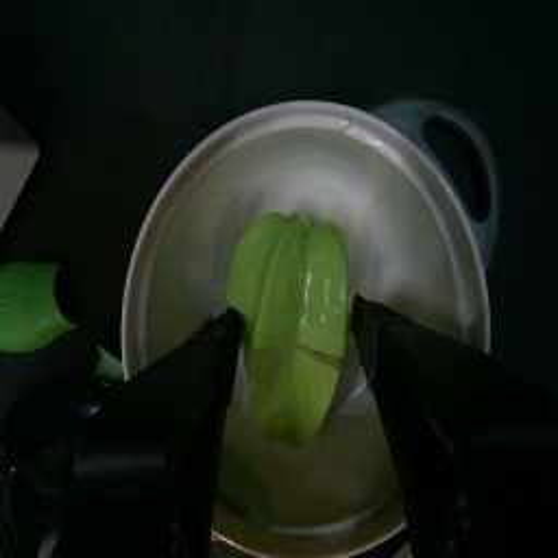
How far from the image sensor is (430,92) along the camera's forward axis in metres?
0.136

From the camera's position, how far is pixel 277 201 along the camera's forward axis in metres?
0.134

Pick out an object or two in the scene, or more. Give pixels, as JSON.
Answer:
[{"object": "white bowl", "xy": [426, 208]}, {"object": "starfruit", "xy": [290, 330]}]

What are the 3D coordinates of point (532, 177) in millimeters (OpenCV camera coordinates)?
(104, -31, 139)

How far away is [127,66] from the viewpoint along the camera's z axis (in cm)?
13.9

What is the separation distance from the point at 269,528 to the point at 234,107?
0.122m

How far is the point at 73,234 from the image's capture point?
0.151 metres

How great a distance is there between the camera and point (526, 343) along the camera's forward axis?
151 millimetres

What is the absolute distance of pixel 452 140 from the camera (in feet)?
0.455

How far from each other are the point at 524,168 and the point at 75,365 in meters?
0.209

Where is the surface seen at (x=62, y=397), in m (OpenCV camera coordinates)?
(-0.101, 0.042, 0.157)

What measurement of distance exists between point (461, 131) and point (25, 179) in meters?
0.182

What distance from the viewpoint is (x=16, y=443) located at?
0.527ft

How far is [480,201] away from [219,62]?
0.381 feet

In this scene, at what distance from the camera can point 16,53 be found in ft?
0.460
